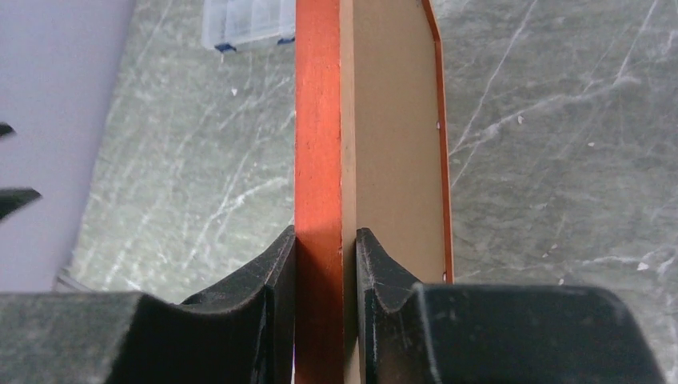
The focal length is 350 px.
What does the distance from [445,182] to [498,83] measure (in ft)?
0.443

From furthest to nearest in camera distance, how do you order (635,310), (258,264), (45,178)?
(45,178) → (635,310) → (258,264)

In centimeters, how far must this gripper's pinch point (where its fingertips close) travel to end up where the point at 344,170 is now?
4.0

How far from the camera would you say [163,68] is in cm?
65.8

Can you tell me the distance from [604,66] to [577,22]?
60 millimetres

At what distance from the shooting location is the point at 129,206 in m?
0.662

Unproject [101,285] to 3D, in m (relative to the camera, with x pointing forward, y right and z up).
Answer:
(0.674, -0.480, -0.186)

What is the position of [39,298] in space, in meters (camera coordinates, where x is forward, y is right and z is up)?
(0.033, -0.030, -0.010)

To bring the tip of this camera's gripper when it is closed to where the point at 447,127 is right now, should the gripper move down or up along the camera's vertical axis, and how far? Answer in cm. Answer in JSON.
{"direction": "up", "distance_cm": 9.8}

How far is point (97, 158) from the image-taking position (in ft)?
2.345

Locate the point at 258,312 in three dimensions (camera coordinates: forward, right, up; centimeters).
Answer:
(6.7, -1.7, -2.4)

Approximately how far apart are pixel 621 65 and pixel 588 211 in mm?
162

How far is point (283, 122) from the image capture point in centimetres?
53.6

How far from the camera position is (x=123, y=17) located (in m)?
0.717

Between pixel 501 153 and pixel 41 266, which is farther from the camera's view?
pixel 41 266

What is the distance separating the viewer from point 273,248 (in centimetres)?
11.3

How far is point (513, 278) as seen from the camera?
1.286ft

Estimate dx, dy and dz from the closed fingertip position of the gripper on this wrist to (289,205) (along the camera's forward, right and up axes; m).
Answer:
(0.370, -0.078, -0.003)

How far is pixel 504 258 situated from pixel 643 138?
0.187m

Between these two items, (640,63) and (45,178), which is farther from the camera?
(45,178)

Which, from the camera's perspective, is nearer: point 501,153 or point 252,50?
point 501,153

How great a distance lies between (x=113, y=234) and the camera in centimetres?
67.3

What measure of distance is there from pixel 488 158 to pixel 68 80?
0.762m

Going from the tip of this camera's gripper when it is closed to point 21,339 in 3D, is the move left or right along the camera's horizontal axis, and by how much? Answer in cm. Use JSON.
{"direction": "left", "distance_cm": 2.3}

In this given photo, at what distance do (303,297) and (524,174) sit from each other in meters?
0.357

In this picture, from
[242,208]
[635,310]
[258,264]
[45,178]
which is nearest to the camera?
[258,264]

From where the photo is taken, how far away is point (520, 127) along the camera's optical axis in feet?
1.324
